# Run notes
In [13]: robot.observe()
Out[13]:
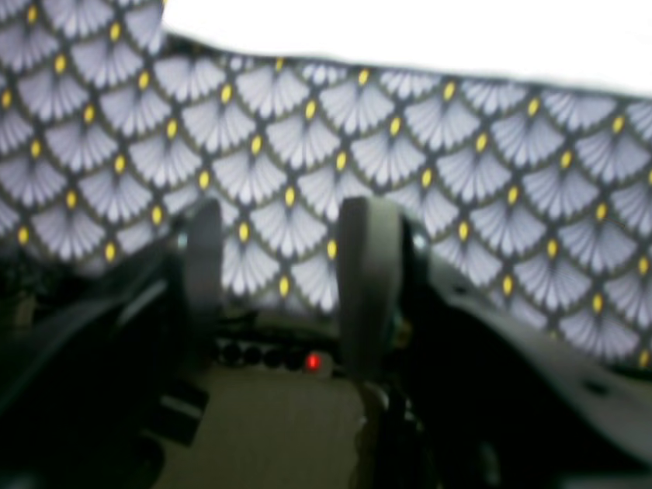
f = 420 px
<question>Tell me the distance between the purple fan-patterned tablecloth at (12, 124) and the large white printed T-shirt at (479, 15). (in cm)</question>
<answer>about 21.6 cm</answer>
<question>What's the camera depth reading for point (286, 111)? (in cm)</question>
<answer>about 18.8 cm</answer>
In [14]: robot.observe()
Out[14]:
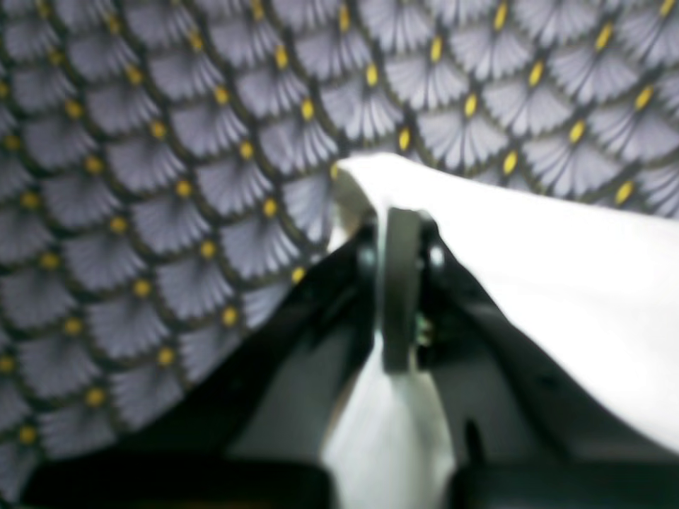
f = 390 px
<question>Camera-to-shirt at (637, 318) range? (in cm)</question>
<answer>about 11.1 cm</answer>
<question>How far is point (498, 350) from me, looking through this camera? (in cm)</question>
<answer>about 6.4 cm</answer>
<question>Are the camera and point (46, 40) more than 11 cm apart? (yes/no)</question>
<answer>yes</answer>
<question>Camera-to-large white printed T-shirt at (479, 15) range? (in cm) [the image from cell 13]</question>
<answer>about 19.9 cm</answer>
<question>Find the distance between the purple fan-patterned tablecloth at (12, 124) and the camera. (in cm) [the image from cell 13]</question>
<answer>about 17.7 cm</answer>
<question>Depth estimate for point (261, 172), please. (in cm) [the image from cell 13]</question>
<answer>about 18.5 cm</answer>
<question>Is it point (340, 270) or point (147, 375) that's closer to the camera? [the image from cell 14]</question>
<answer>point (340, 270)</answer>
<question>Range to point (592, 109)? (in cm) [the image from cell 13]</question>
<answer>about 20.0 cm</answer>
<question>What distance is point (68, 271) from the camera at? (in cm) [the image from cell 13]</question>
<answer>about 17.6 cm</answer>
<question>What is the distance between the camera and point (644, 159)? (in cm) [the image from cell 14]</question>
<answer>about 12.2 cm</answer>
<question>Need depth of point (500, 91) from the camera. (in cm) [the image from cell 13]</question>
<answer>about 19.7 cm</answer>
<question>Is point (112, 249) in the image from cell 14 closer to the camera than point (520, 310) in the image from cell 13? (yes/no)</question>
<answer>yes</answer>
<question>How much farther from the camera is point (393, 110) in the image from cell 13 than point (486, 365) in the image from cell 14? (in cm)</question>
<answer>12.6 cm</answer>
